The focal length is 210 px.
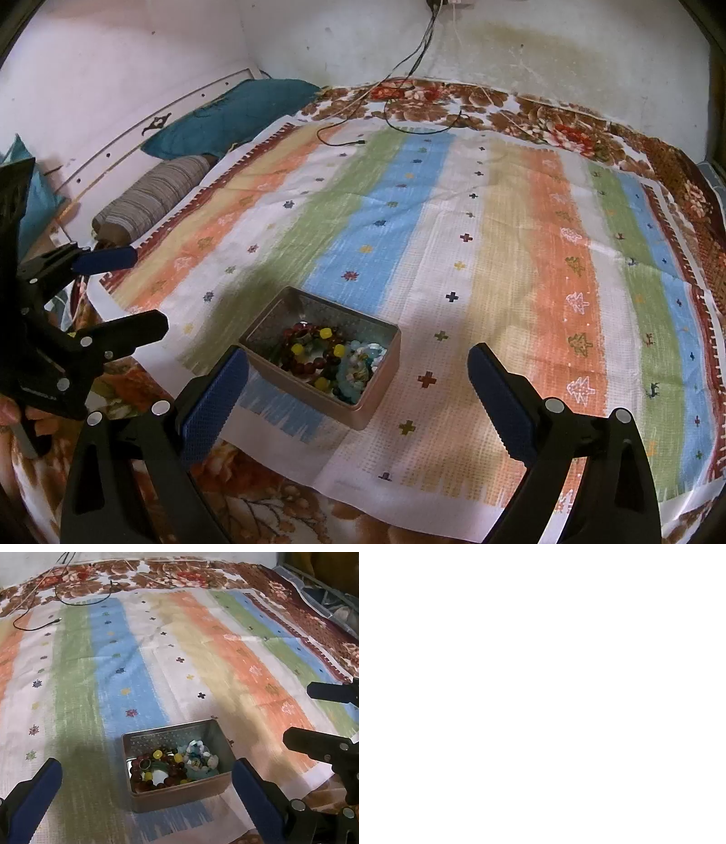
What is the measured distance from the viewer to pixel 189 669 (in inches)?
18.61

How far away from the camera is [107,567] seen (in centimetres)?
83.9

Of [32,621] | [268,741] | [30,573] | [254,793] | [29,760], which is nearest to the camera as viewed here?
[254,793]

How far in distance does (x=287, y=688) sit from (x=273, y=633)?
0.301 m

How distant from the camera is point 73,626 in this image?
0.550m

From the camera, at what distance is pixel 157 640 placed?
0.533m

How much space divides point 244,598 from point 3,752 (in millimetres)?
1032

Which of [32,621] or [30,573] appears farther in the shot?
[30,573]

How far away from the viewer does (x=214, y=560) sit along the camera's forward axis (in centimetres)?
103.7

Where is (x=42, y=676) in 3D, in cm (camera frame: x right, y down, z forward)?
(-29.9, -4.9, 39.2)

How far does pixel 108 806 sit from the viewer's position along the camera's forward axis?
0.818 feet

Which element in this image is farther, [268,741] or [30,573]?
[30,573]

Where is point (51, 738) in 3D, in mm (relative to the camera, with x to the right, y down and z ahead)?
(-213, 69, 303)

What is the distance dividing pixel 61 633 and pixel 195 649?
386 mm

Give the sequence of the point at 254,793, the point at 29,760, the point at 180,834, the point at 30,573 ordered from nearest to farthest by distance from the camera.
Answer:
1. the point at 254,793
2. the point at 180,834
3. the point at 29,760
4. the point at 30,573

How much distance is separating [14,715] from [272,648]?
2.325 feet

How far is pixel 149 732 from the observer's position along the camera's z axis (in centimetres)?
28.5

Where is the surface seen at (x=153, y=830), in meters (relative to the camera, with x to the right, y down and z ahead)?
(-0.028, 0.171, 0.232)

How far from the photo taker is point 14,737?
0.942 ft

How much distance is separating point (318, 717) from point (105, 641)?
57.3cm

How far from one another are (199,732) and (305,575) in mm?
1309

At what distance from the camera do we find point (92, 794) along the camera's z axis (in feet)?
0.838
